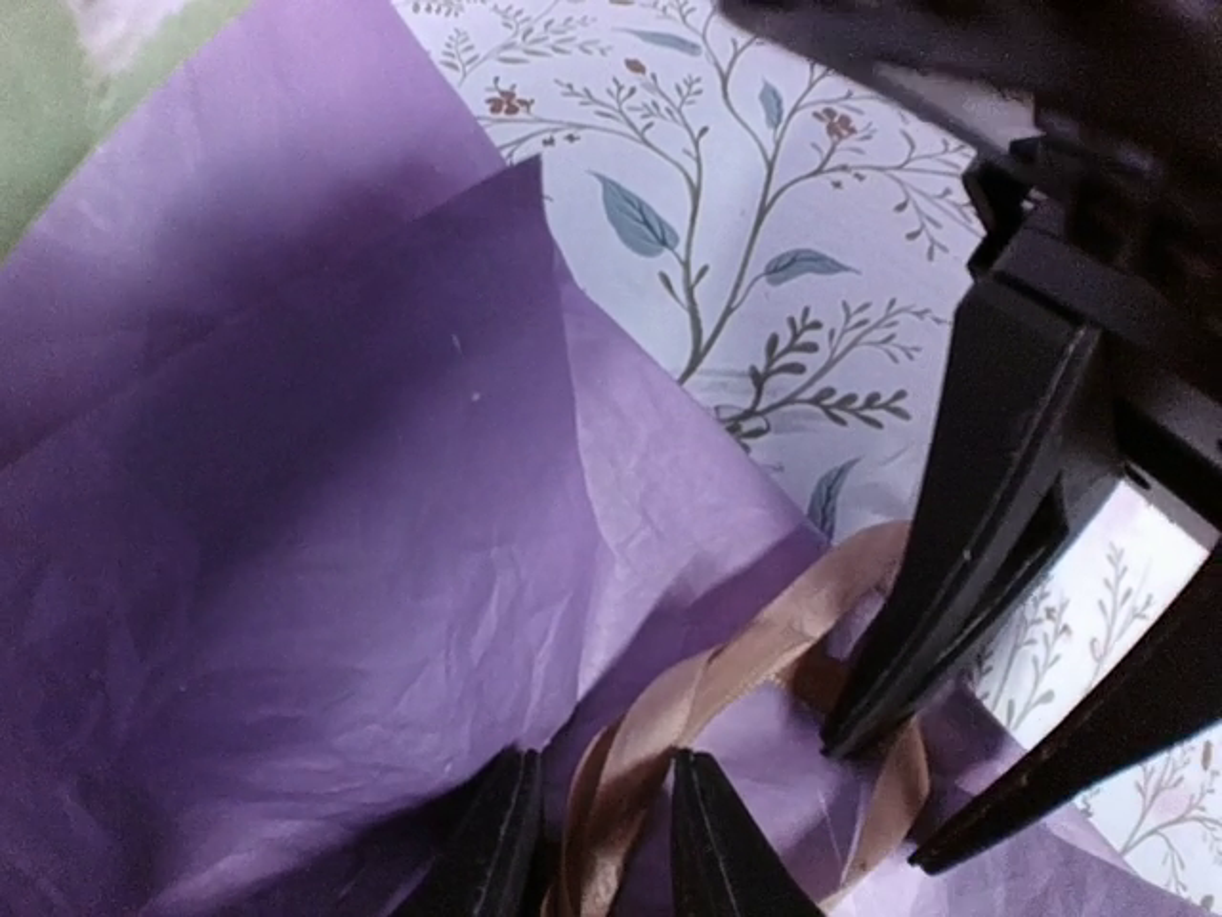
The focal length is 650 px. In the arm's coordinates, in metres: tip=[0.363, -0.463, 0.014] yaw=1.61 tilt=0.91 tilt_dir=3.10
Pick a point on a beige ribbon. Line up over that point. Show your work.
Beige ribbon: pixel (625, 763)
Spot straight below the gripper: (607, 779)
Error right in the image ≈ 0.002 m
Error up in the image ≈ 0.003 m
Image right, in the arm's axes = (cos(yaw), sin(yaw)) = (cos(1.61), sin(1.61)) = (-0.039, 0.999)
Image up, in the arm's axes = (-sin(yaw), cos(yaw)) = (-0.999, -0.039)
Move = error right × image right + error up × image up = 0.002 × (-0.039, 0.999) + 0.003 × (-0.999, -0.039) = (-0.003, 0.002) m
Target = tip + move = (0.363, -0.463) + (-0.003, 0.002) = (0.360, -0.461) m
Length of the move = √((-0.003)² + 0.002²) = 0.004 m
Lined up to begin with (within 0.02 m)? 0.004 < 0.02, so yes
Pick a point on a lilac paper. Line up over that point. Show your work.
Lilac paper: pixel (146, 812)
Spot straight below the gripper: (607, 779)
Error right in the image ≈ -0.061 m
Error up in the image ≈ -0.010 m
Image right, in the arm's axes = (cos(yaw), sin(yaw)) = (cos(1.61), sin(1.61)) = (-0.039, 0.999)
Image up, in the arm's axes = (-sin(yaw), cos(yaw)) = (-0.999, -0.039)
Move = error right × image right + error up × image up = -0.061 × (-0.039, 0.999) + (-0.010) × (-0.999, -0.039) = (0.012, -0.061) m
Target = tip + move = (0.363, -0.463) + (0.012, -0.061) = (0.375, -0.524) m
Length of the move = √(0.012² + (-0.061)²) = 0.062 m
Lined up to begin with (within 0.02 m)? 0.062 ≥ 0.02, so no
